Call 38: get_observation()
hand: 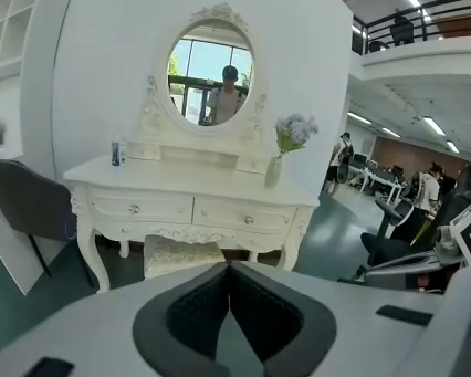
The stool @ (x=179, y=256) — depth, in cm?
Looks like 66.1 centimeters.

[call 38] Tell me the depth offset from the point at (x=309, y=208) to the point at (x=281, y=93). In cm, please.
Around 18.6 centimeters deeper.

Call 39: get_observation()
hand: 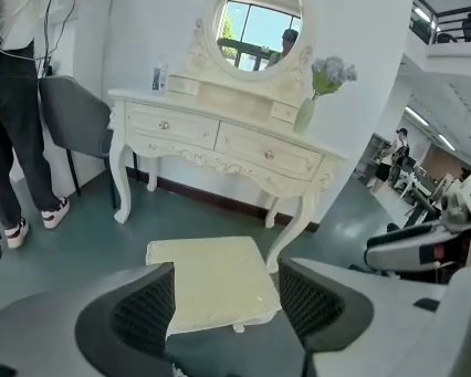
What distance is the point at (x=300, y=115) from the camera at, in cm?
About 57.9 centimeters.

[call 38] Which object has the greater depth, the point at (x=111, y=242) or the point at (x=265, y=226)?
The point at (x=111, y=242) lies farther out.

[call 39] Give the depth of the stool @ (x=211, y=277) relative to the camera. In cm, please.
Estimated at 43.5 centimeters.

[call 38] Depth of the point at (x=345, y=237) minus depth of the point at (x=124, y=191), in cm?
The gap is 135.2 centimeters.

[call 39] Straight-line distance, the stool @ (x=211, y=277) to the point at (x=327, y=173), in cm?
Estimated: 54.7 centimeters.

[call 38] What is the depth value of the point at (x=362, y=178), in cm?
The camera is 442.4 centimeters from the point at (x=362, y=178).

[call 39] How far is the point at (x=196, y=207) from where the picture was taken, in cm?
I'd say 119.9 centimeters.

